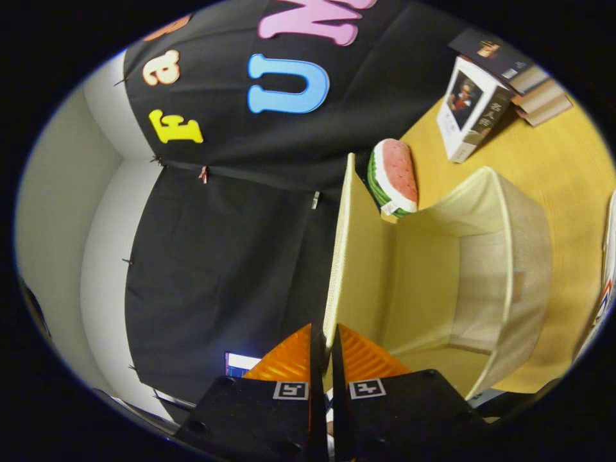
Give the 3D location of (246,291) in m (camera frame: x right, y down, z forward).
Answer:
(-0.309, 0.337, 0.964)

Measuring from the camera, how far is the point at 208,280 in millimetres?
949

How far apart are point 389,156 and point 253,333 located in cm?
105.0

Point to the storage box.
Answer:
[511,282]

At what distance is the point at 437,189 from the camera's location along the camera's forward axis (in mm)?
446

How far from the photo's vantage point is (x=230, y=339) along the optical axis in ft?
2.912

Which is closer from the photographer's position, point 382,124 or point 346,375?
point 346,375

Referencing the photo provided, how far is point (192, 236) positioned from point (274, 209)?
46.8 cm

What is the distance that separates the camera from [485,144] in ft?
0.906

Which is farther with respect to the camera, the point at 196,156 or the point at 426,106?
the point at 196,156

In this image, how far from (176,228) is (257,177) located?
55.0cm

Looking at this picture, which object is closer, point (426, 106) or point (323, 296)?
point (426, 106)

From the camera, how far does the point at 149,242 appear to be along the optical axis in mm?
934

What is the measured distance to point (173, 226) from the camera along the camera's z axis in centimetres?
98.9

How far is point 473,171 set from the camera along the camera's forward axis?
1.048 ft

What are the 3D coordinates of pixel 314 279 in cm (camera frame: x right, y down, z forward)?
(2.8, 27.5, 101.8)

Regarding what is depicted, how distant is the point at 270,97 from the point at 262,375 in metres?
0.869

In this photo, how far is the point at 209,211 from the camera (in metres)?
1.039
